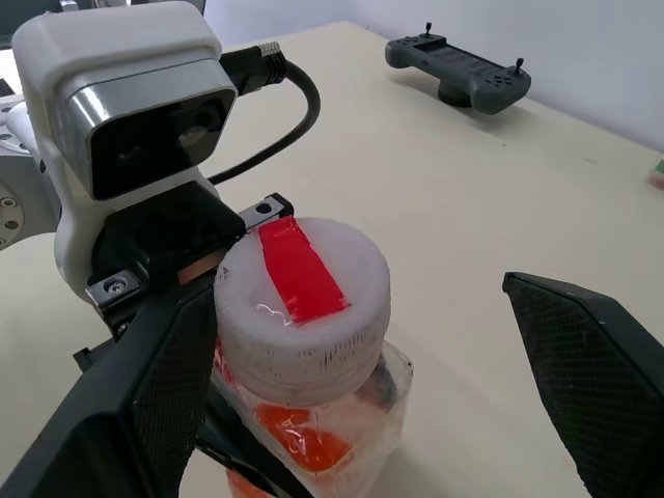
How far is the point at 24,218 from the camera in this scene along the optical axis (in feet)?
0.623

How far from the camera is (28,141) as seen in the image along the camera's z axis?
165 millimetres

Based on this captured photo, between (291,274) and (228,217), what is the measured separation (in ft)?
0.171

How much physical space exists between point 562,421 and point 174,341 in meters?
0.074

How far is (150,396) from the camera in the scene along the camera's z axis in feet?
0.200

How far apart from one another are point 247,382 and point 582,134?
0.608m

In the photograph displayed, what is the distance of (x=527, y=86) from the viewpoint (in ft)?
1.718

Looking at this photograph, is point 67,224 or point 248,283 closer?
point 248,283

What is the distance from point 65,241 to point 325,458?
0.110 meters

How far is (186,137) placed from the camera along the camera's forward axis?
0.120 metres

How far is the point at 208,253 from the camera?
132mm

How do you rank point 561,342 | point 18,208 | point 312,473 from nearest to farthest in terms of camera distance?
1. point 561,342
2. point 312,473
3. point 18,208

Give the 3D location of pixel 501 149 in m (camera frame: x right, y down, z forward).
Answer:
(0.215, -0.123, 0.508)

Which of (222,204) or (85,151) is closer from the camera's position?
(85,151)

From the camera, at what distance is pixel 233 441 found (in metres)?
0.124

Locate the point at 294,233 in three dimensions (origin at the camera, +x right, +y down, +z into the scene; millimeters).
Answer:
(-9, -4, 109)

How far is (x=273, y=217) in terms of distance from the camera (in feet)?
0.534

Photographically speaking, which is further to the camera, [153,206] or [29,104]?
[153,206]

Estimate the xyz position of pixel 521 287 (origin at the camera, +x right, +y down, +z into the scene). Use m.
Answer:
(0.045, 0.009, 0.095)

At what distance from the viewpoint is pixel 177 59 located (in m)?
0.105

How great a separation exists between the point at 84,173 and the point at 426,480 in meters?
0.232

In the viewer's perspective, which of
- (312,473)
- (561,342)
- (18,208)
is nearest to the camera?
(561,342)

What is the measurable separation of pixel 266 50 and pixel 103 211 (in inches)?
3.11
